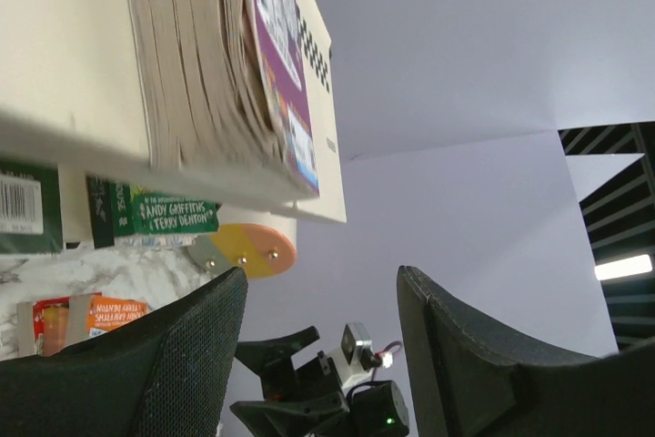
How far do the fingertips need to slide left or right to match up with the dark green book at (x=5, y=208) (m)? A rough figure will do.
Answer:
Left: 0.17 meters
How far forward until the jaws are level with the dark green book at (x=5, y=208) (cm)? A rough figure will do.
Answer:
6 centimeters
